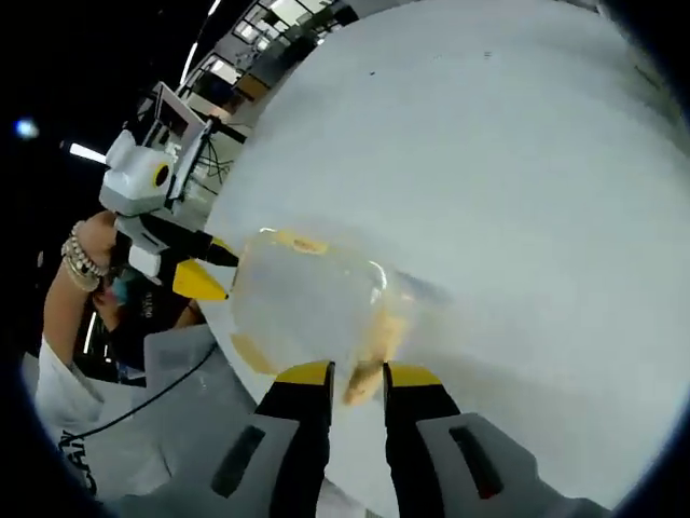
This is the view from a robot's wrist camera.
The camera depth at the counter at <518, 162> is 0.151m.
The spot at <523, 270> lies at roughly 0.136m from the camera.
Looking through the camera, the spot at <519, 160> is about 0.150m away.
The camera sees the spot at <381, 128> at a depth of 0.257m.
